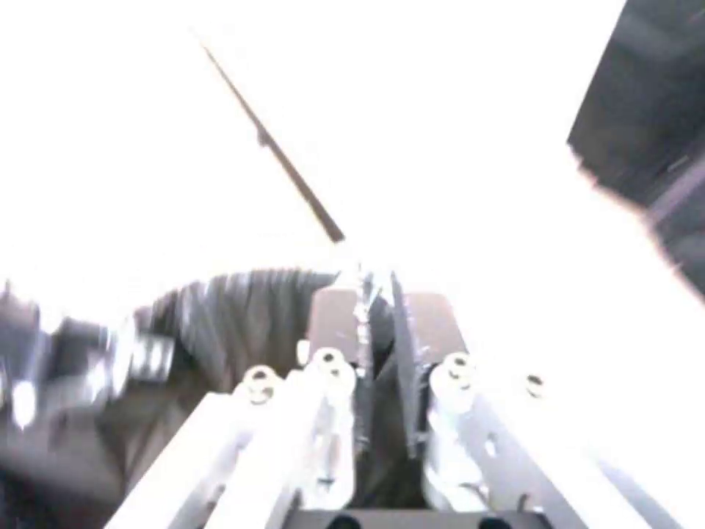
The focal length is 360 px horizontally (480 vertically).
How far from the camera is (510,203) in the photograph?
19.55 inches

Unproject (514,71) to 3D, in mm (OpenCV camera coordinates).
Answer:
(207, -185, 456)

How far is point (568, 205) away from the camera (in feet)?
1.464

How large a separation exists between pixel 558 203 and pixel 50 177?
0.865 metres

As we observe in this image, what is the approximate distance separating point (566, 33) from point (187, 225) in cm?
65.8

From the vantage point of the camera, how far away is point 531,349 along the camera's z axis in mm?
514

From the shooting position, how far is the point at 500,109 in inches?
18.84

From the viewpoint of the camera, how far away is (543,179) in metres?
0.459

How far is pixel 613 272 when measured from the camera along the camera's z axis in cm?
43.1

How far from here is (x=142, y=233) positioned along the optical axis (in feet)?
2.185

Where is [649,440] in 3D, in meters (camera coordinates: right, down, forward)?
(0.361, 0.161, 0.430)

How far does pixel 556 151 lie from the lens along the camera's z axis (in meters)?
0.443

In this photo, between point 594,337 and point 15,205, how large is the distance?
92.9 cm

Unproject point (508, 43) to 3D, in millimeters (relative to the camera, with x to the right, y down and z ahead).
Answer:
(198, -211, 453)

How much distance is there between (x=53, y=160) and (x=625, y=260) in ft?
3.154

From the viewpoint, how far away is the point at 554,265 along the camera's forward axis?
472 mm

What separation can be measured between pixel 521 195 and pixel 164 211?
640 millimetres
